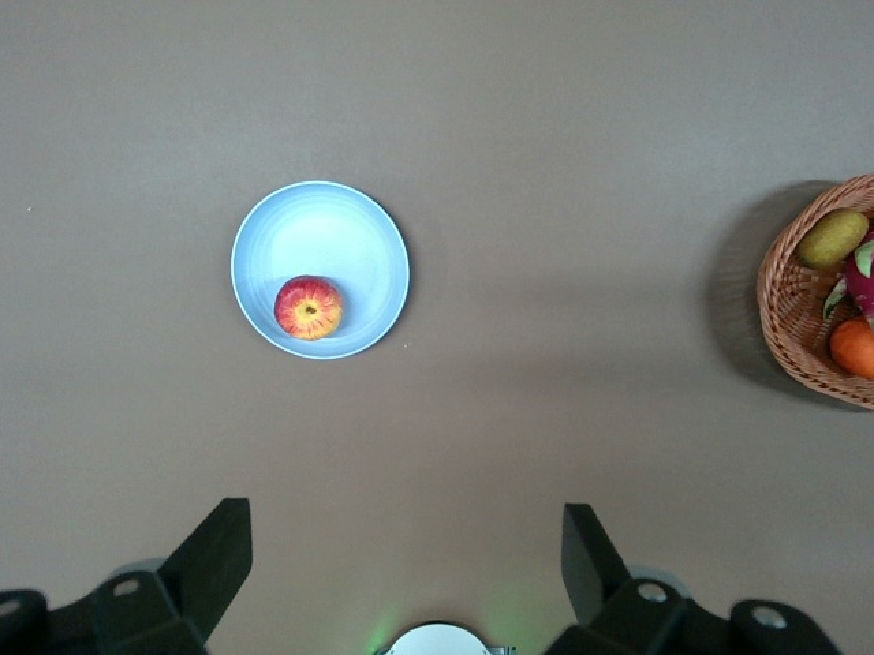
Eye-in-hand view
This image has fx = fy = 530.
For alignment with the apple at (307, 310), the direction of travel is left.
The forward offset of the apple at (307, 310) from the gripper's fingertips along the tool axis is 0.41m.
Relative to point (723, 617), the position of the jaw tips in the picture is higher.
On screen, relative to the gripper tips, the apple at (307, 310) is higher.
